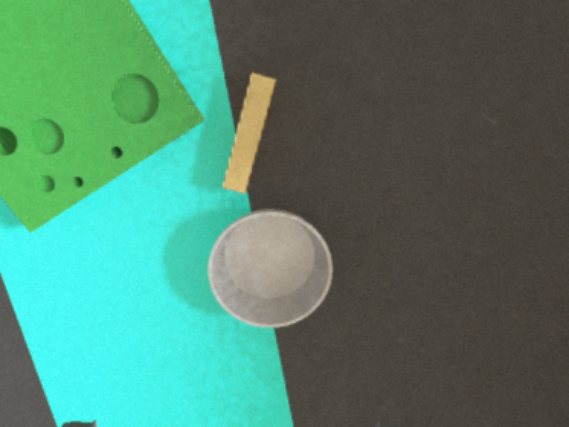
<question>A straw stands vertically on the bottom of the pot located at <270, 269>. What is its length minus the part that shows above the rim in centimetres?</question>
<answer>3.5 centimetres</answer>
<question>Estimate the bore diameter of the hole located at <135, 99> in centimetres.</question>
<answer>3.7 centimetres</answer>
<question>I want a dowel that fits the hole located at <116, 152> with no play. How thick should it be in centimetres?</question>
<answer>0.9 centimetres</answer>
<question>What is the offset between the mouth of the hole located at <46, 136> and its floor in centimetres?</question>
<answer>0.6 centimetres</answer>
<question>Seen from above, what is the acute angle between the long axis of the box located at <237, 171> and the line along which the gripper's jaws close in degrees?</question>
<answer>76 deg</answer>
